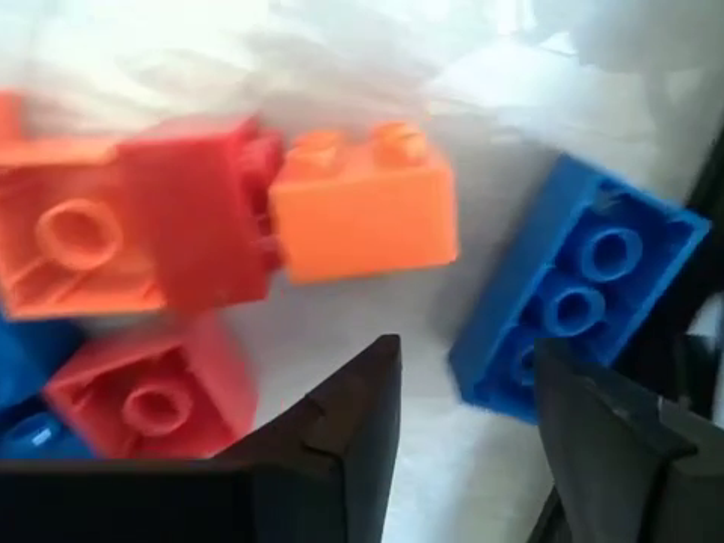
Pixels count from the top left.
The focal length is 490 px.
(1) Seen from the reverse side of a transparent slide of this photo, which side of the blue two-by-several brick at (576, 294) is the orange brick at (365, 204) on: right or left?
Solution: right
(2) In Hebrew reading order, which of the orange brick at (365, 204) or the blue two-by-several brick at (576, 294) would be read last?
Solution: the orange brick
